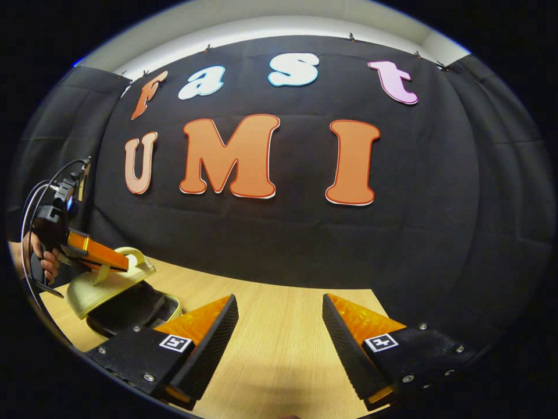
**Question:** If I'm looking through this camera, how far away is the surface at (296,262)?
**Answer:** about 61.7 cm

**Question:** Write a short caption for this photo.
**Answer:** Gripper view of colorful letters on black cloth

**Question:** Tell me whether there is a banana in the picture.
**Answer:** No, there is no banana in view.

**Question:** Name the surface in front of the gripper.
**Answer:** A light wooden tabletop

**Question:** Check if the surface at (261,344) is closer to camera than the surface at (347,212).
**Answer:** yes

